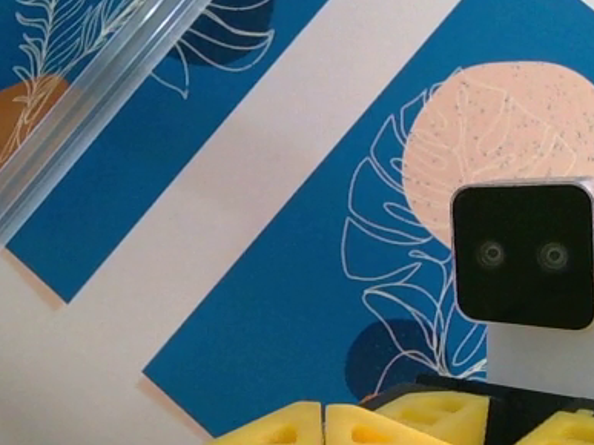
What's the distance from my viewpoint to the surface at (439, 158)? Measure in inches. About 25.5 in
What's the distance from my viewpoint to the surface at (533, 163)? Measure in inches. About 25.1 in
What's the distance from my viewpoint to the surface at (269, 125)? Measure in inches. About 26.1 in
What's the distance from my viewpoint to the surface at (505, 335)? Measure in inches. About 6.9 in
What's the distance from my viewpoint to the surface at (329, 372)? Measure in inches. About 25.6 in
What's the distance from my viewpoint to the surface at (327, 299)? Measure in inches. About 25.7 in
